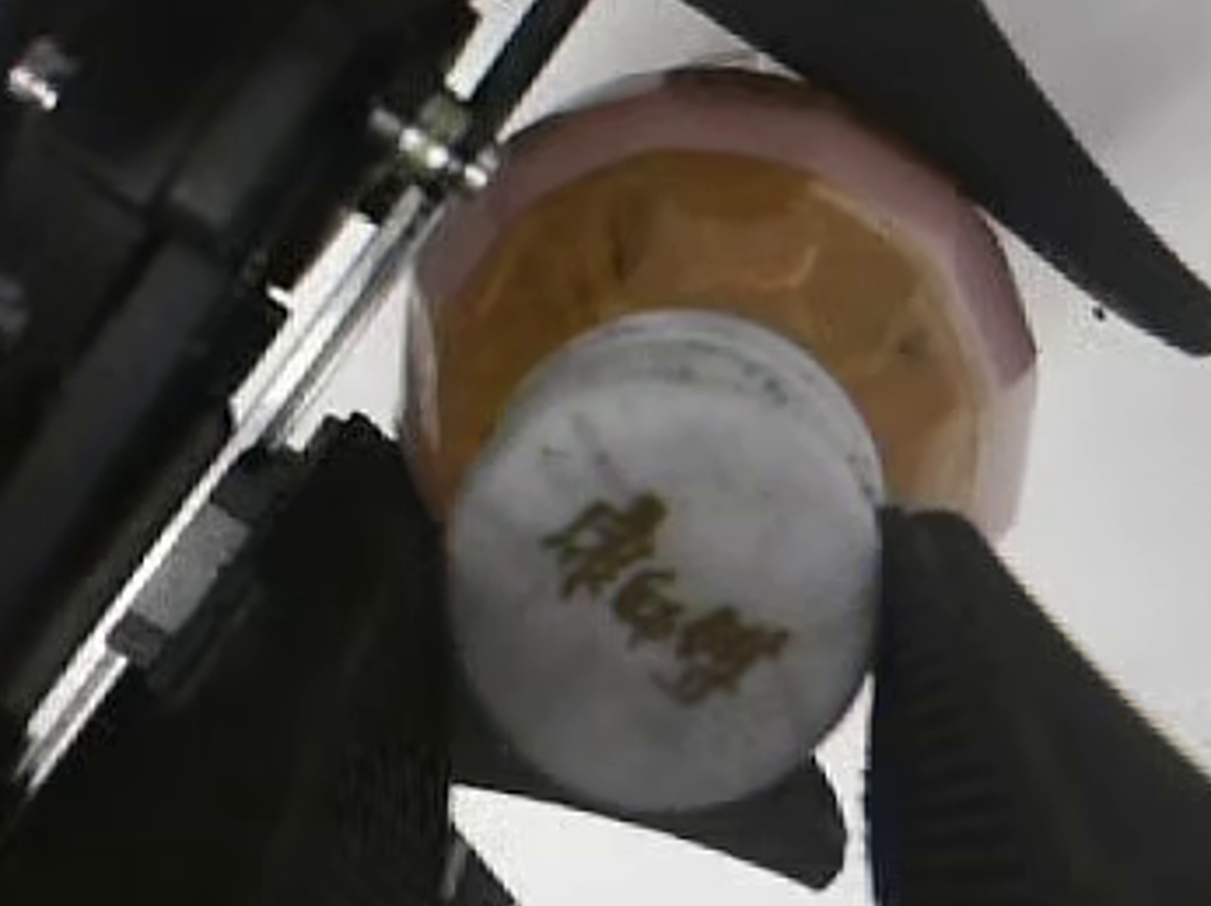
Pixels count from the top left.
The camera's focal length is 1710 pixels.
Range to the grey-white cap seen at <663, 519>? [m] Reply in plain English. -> Along the camera's viewing axis, the grey-white cap seen at <663, 519> is 0.108 m out.
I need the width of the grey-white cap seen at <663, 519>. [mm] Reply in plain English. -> The span of the grey-white cap seen at <663, 519> from edge to edge is 27 mm.
